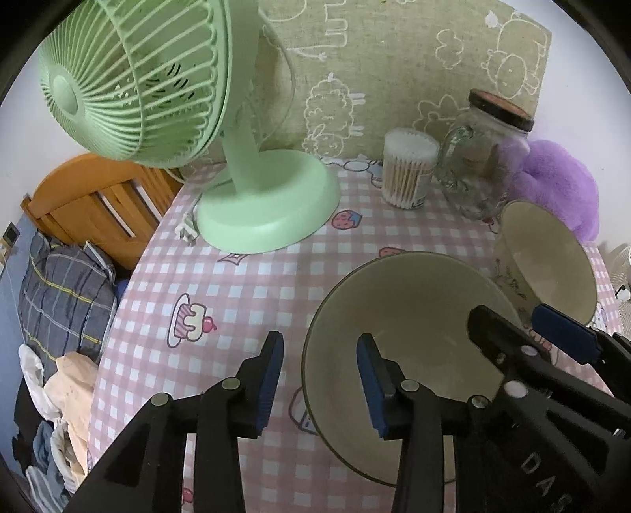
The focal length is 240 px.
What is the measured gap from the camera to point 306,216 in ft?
0.766

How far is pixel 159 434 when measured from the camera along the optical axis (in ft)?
0.151

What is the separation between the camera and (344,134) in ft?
0.930

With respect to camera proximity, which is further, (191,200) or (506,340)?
(191,200)

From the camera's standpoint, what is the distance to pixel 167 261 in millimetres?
234

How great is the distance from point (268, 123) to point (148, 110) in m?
0.240

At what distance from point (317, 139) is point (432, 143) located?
161mm

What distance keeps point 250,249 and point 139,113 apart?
16.5cm

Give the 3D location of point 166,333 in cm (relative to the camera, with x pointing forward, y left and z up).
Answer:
(19.0, 14.1, -5.3)

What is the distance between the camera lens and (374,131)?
0.272m

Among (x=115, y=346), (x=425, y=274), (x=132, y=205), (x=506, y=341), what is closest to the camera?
(x=506, y=341)

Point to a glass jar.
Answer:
[480, 157]

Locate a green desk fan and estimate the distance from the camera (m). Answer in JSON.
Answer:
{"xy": [252, 197], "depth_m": 0.244}

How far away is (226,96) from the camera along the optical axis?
0.086 metres

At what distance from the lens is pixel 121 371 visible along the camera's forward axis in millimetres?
168

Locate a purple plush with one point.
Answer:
(559, 185)

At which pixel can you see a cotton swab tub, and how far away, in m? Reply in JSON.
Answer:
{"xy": [408, 169], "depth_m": 0.207}

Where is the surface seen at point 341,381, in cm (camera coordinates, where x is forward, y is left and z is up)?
(12.0, -1.2, -5.6)

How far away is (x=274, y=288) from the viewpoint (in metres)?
0.208

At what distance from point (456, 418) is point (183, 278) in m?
0.247

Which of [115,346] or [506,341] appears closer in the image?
[506,341]
